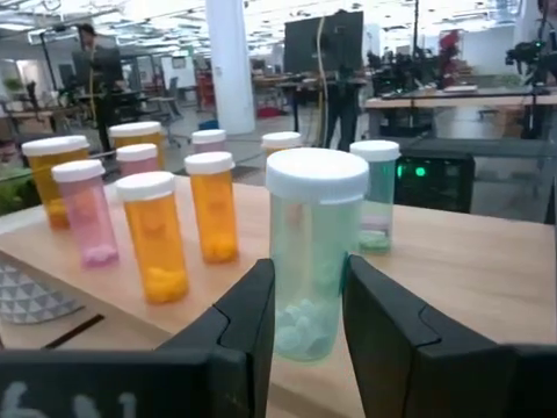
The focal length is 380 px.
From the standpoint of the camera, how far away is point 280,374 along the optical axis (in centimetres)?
13.9

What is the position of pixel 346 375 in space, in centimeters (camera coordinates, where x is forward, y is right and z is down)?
(13.5, 2.4, 6.0)

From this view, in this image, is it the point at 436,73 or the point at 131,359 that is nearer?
the point at 131,359

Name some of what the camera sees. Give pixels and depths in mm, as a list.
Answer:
- green-teal bottle (313,251): 100 mm

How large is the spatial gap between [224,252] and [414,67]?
328.7cm

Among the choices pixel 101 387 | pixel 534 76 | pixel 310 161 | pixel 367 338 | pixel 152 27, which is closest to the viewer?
pixel 101 387

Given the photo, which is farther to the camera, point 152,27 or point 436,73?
point 152,27

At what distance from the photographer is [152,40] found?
489.2 cm

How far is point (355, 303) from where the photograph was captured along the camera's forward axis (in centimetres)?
8.7

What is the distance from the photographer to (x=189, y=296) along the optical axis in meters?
0.190

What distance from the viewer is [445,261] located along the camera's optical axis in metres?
0.206

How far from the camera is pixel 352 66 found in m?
2.862

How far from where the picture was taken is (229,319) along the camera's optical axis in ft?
0.226

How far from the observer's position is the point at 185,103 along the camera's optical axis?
518.0 centimetres

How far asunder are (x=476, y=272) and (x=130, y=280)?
0.610ft

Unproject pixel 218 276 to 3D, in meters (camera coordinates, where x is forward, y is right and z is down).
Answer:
(0.207, -0.033, 0.038)

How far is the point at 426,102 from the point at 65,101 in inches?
161.39

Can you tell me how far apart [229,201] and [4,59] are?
544.9cm
